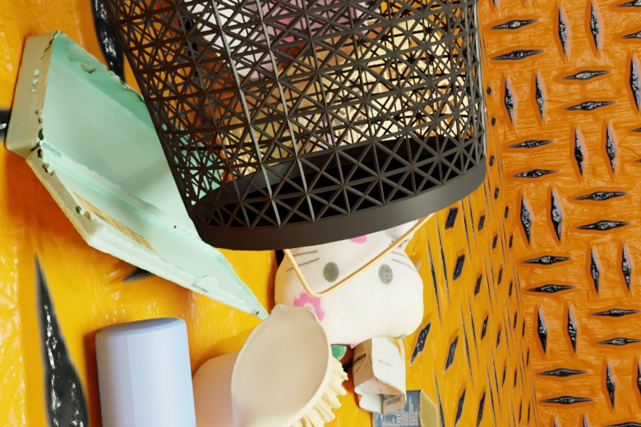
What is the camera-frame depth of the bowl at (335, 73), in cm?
74.8
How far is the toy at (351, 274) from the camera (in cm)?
66.6
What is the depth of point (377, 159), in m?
0.521
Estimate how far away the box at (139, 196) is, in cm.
43.4
